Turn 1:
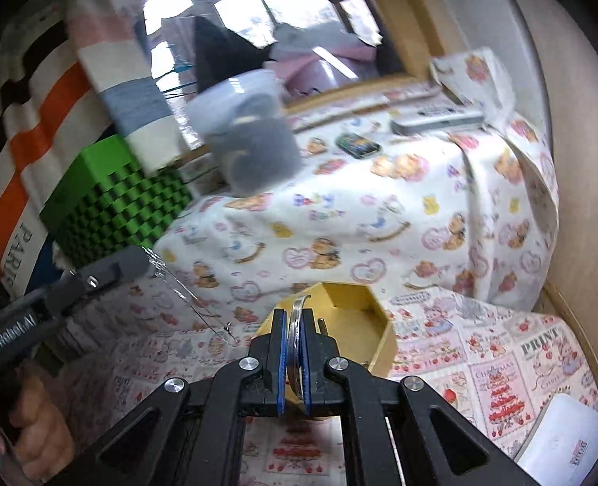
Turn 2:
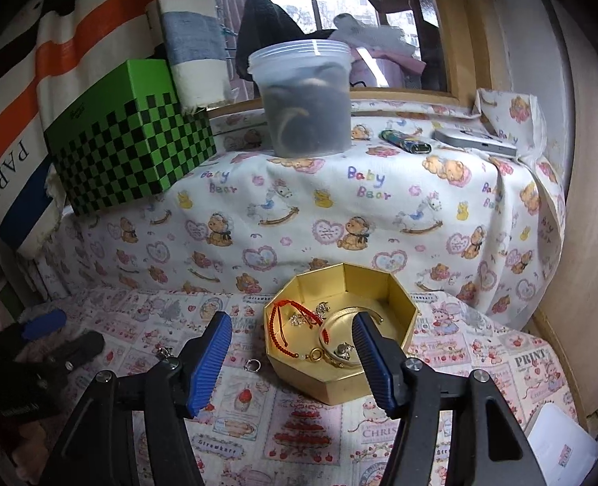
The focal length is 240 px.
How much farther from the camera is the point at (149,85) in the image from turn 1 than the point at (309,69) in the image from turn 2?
4.2 centimetres.

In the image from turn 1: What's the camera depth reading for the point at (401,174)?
Approx. 17.0 centimetres.

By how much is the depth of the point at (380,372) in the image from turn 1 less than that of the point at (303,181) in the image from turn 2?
4.3 centimetres.

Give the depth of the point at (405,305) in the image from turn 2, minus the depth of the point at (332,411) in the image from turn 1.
11.7 centimetres.

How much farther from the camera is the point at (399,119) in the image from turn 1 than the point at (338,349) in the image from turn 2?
3.3 centimetres.

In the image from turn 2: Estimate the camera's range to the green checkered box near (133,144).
Approx. 16.2 centimetres.

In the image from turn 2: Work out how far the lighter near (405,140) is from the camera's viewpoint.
Approx. 19.6 centimetres.

